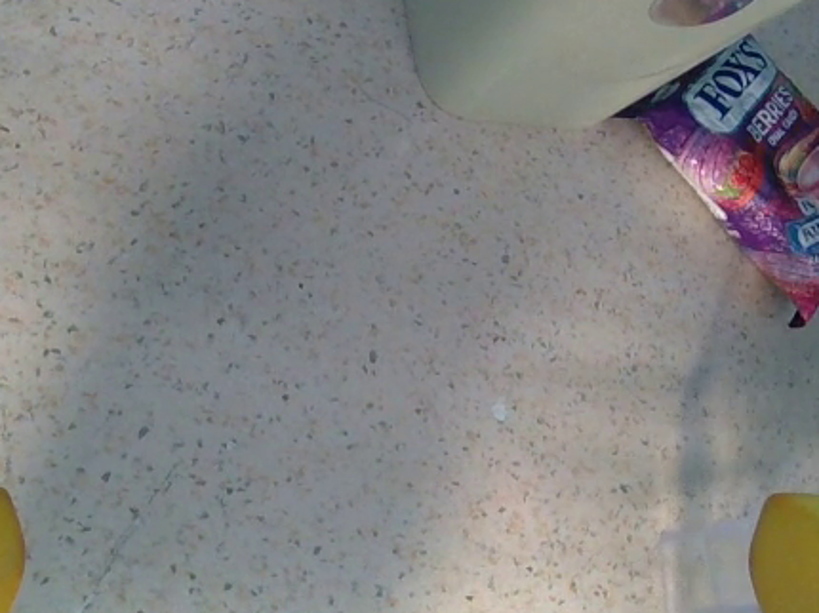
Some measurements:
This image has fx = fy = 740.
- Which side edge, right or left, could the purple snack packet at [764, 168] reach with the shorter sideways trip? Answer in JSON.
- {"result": "right"}
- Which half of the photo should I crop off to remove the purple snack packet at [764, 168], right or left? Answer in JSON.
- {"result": "right"}
